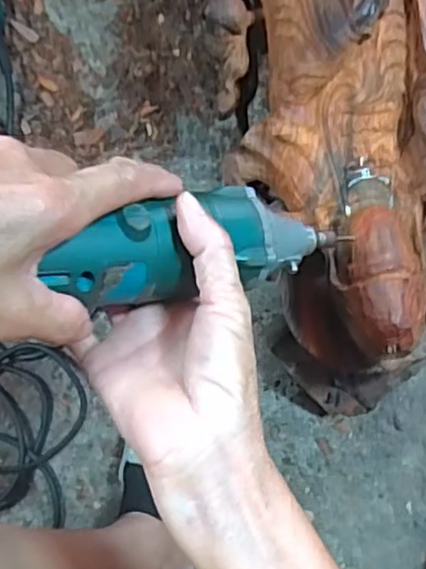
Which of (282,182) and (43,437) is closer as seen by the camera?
(282,182)

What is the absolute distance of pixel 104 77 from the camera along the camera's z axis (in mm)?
688

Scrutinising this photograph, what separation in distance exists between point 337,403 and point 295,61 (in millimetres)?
280

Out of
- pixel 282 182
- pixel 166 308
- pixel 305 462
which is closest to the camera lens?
pixel 166 308

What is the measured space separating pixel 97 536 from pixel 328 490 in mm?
232

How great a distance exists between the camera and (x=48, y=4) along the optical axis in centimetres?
71.4

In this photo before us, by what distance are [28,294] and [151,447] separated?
0.266 feet

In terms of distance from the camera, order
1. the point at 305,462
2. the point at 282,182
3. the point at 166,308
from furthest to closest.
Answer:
1. the point at 305,462
2. the point at 282,182
3. the point at 166,308

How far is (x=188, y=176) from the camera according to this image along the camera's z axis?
0.651 metres

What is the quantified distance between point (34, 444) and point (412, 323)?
1.273 ft

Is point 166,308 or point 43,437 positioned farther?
point 43,437

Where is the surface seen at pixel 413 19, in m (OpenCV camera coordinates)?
(0.144, -0.182, 0.490)

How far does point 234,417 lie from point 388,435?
13.74 inches

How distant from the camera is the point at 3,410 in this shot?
636 mm

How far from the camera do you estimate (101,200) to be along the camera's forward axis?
27.7 cm

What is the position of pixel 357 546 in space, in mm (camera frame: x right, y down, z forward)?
(136, 247, 564)

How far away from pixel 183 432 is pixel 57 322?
0.070 meters

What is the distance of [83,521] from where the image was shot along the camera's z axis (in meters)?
0.604

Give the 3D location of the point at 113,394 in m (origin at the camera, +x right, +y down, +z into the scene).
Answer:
(-0.046, 0.053, 0.300)

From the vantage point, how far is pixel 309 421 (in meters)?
0.593

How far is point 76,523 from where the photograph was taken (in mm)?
603

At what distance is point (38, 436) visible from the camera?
62.6 centimetres
